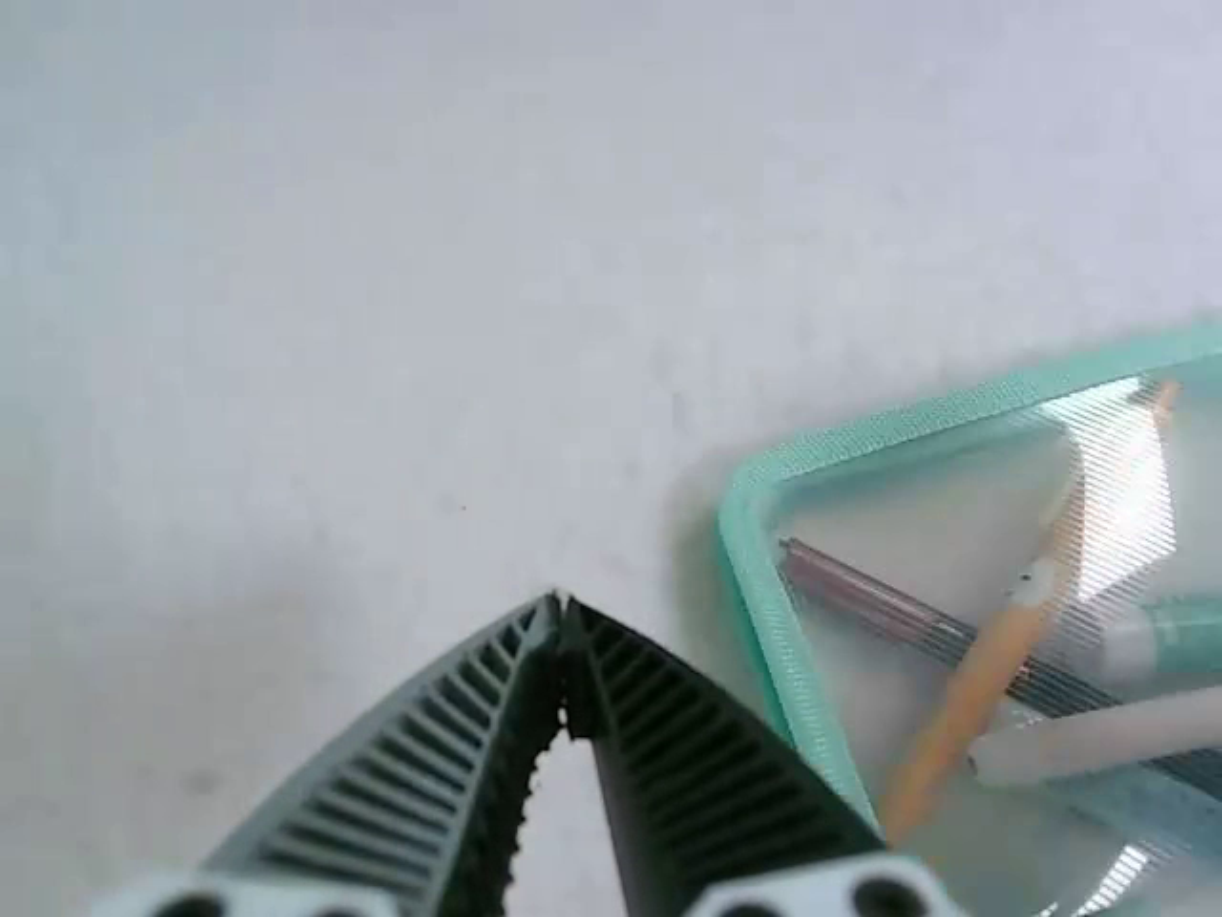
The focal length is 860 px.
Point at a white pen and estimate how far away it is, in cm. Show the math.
Position in the image: (1098, 734)
Endpoints: (1093, 712), (1105, 768)
Apparent size = sqrt((1105 - 1093)^2 + (768 - 712)^2) = 57 px
Real size ≈ 1.2 cm
Distance from the camera = focal length * real size / apparent size = 860 * 1.2 / 57 = 18.1 cm
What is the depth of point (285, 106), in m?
0.29
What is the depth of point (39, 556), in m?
0.24
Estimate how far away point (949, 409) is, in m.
0.24
